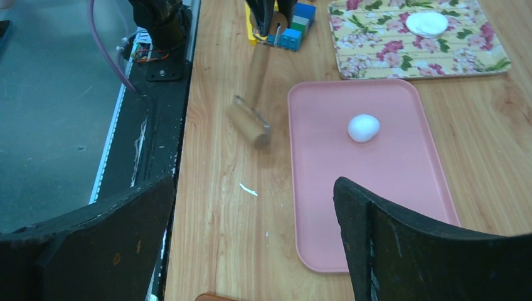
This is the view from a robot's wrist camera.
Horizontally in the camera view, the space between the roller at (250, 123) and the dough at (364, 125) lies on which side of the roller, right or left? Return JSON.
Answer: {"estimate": "right"}
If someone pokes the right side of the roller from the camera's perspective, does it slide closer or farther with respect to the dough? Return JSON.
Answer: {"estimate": "farther"}
